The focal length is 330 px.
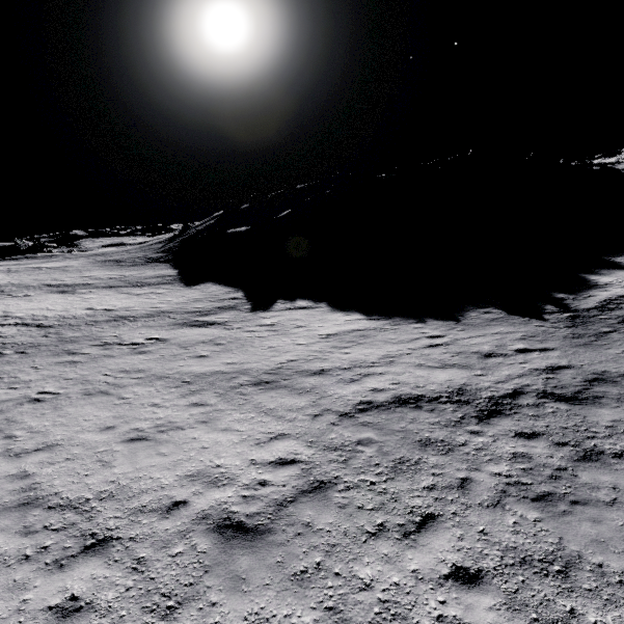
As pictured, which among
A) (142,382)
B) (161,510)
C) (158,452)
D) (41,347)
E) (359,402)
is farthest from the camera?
(41,347)

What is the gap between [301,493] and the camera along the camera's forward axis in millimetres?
6906

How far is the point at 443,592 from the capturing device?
4.94 m

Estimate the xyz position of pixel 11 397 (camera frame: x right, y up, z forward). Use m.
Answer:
(-10.07, -2.87, 11.36)

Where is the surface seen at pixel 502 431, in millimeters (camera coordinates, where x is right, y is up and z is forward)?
(4720, -2969, 8233)

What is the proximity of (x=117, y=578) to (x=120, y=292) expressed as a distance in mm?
29912

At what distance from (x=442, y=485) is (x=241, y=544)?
4070mm

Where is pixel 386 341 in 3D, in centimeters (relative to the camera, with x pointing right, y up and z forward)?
(333, -130, 1473)

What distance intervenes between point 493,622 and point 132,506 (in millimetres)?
6433

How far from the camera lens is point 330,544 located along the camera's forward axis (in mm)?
5786

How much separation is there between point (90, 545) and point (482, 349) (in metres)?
12.7

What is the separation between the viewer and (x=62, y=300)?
2713 cm

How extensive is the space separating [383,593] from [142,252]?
219ft

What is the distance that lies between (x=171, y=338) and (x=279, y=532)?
43.4 feet

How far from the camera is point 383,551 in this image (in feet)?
18.4

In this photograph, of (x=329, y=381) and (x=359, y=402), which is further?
(x=329, y=381)

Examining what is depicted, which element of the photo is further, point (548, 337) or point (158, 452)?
point (548, 337)

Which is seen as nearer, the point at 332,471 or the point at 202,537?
the point at 202,537

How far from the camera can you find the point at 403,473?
23.9 feet

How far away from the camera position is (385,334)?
15451 millimetres

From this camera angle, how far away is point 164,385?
12.0m

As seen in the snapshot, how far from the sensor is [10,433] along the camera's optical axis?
9292mm

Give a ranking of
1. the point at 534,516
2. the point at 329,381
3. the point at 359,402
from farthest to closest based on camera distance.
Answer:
the point at 329,381, the point at 359,402, the point at 534,516
